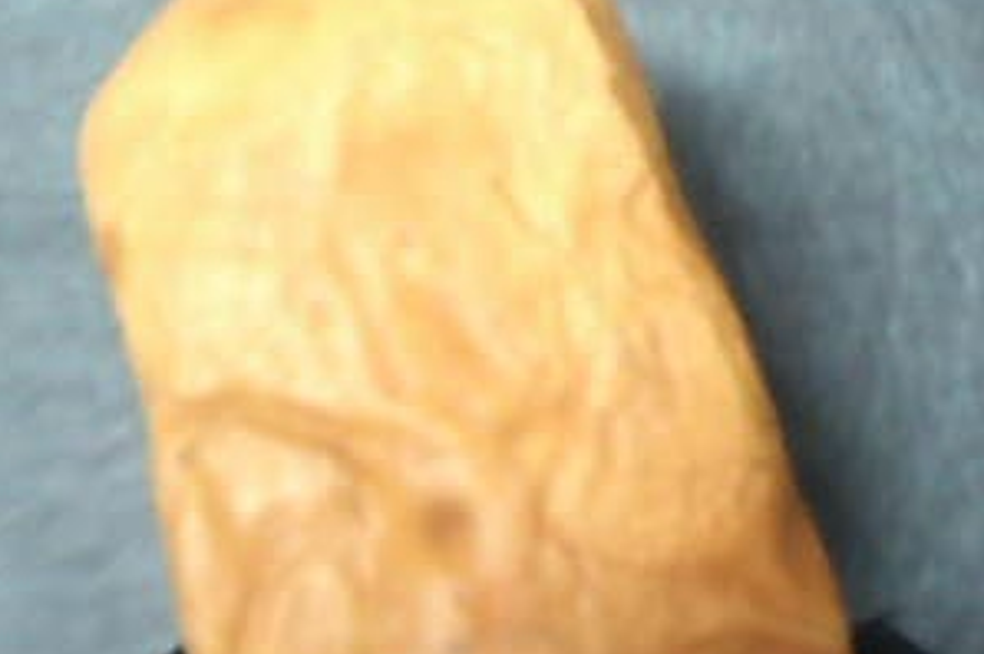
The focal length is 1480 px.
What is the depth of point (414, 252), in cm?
10.3
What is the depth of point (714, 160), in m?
0.162
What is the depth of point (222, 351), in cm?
10.3
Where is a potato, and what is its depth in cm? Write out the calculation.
Position in the image: (463, 477)
Endpoints: (170, 570), (754, 360)
Apparent size = √((754 − 170)² + (570 − 360)²) = 621 px
True size ≈ 4.3 cm
Distance from the camera = focal length × true size ÷ apparent size = 1480 × 4.3 ÷ 621 = 10.2 cm
